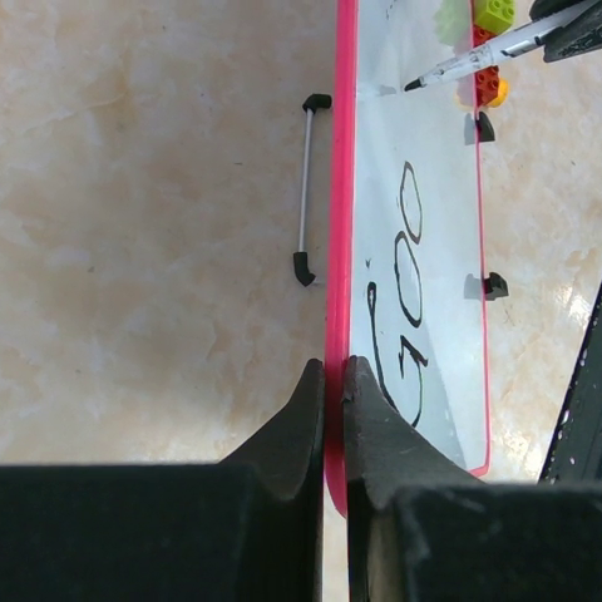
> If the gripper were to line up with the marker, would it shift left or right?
right
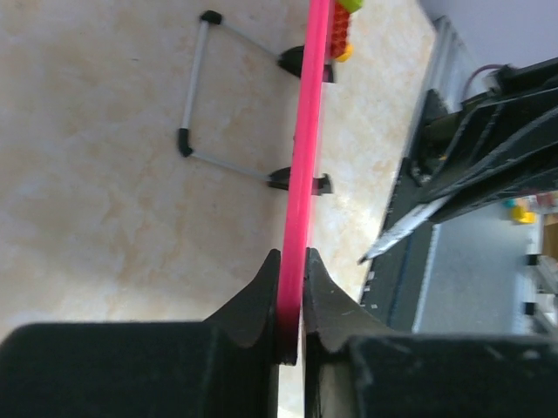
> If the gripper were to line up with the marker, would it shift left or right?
right
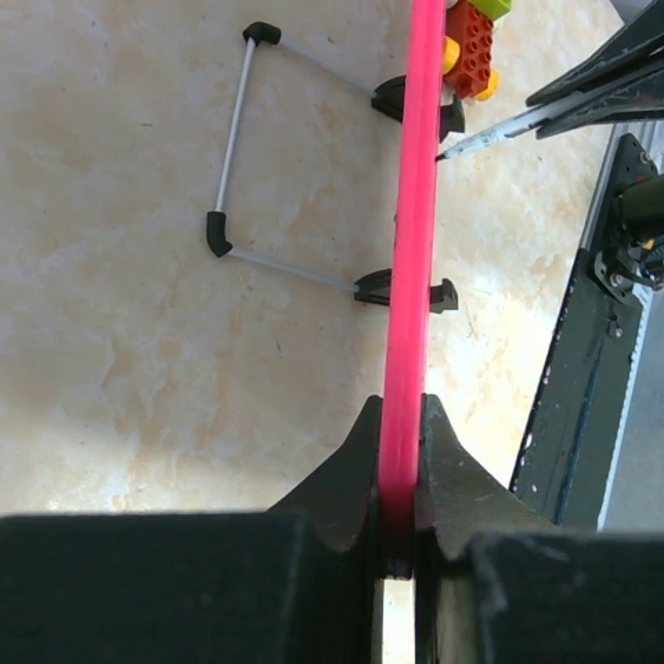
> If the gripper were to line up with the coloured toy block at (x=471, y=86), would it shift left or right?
right
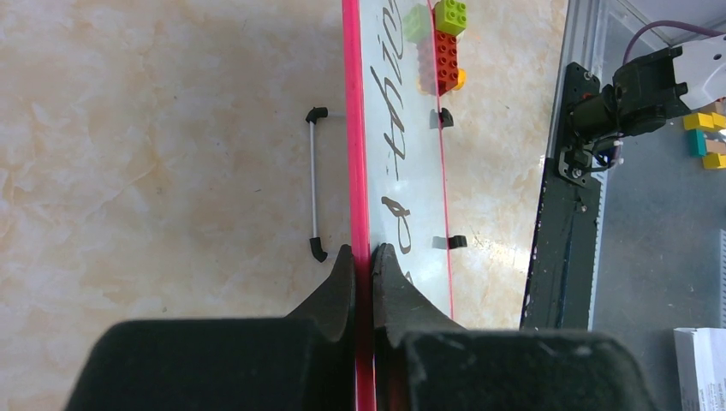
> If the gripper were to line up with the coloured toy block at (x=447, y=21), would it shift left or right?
right
